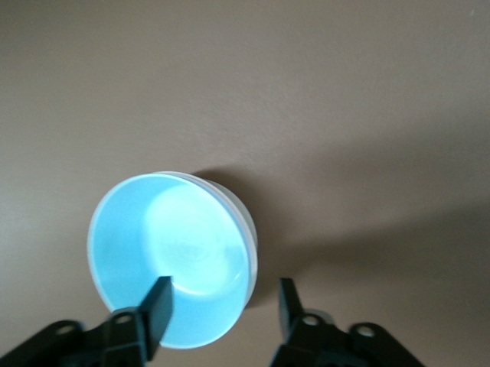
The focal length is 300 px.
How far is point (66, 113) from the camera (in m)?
0.278
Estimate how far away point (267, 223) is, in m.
0.237
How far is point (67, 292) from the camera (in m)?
0.306
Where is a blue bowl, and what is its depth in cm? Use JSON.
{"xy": [176, 225], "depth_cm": 23.8}
